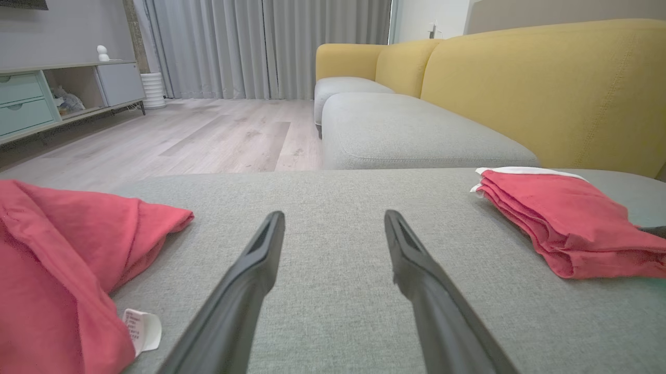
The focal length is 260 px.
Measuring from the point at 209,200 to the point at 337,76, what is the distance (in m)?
2.613

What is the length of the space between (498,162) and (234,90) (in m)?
3.466

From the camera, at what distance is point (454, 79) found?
46.78 inches

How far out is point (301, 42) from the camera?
123.75 inches

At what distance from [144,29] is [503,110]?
12.666ft

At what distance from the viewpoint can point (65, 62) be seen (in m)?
1.902

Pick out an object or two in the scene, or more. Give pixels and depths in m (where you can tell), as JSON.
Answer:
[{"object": "folded garment", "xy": [562, 223], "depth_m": 0.226}, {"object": "wooden floor", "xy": [197, 135], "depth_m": 1.886}, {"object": "cabinet", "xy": [41, 93]}]

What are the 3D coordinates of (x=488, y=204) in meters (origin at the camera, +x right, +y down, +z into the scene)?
(0.201, 0.008, 0.325)

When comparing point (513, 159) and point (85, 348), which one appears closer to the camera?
point (85, 348)

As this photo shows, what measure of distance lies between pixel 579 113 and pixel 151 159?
6.120ft

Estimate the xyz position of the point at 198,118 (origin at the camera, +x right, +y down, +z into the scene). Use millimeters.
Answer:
(-1264, -756, 2362)

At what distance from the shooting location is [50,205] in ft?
0.616

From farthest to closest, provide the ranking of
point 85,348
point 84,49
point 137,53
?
point 137,53 → point 84,49 → point 85,348

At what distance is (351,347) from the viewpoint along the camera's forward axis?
0.558 ft

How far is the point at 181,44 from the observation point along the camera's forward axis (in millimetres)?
3036

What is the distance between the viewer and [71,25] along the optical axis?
192.3cm

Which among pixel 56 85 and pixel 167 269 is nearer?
pixel 167 269

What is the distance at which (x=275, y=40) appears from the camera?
310.7 centimetres
